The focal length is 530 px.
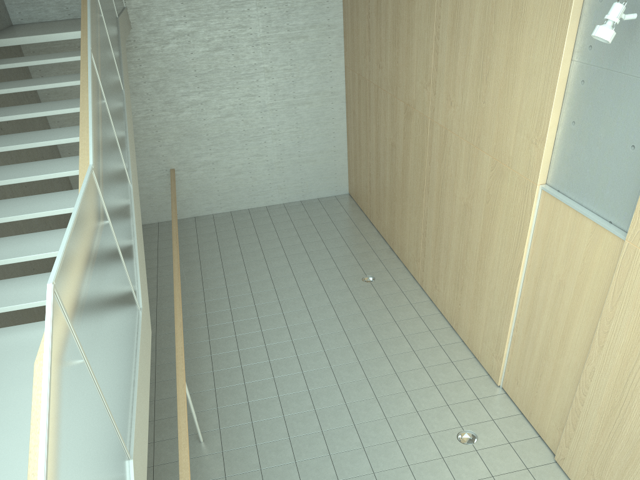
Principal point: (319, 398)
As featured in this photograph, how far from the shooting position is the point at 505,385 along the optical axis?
5.36 metres

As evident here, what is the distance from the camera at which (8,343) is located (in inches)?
149

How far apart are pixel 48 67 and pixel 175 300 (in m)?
4.99

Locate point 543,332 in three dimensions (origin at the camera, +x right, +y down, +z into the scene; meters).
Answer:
(1.89, -0.57, 4.50)

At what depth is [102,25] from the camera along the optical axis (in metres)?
4.85

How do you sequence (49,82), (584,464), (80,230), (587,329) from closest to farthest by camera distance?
(80,230), (587,329), (584,464), (49,82)

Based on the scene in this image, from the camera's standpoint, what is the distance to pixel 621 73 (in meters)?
3.21

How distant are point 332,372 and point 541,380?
216cm

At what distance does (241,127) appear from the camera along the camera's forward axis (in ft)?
28.8

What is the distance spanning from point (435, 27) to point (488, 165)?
1.68m

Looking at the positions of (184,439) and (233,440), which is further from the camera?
(233,440)

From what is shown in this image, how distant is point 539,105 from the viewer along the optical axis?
3.91 meters

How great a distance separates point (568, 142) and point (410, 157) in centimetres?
308

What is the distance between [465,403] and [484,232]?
1.66m

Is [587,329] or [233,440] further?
[233,440]

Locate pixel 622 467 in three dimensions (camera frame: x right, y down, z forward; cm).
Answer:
(216, 49, 379)

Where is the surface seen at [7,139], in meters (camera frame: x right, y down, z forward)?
(-3.00, -2.49, 5.11)

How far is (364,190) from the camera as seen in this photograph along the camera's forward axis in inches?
346

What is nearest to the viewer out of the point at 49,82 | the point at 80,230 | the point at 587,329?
the point at 80,230

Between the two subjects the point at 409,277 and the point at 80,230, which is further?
the point at 409,277

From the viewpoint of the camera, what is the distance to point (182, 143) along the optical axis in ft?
28.6

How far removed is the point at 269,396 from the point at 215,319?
1793mm

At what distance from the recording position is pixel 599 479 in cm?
408
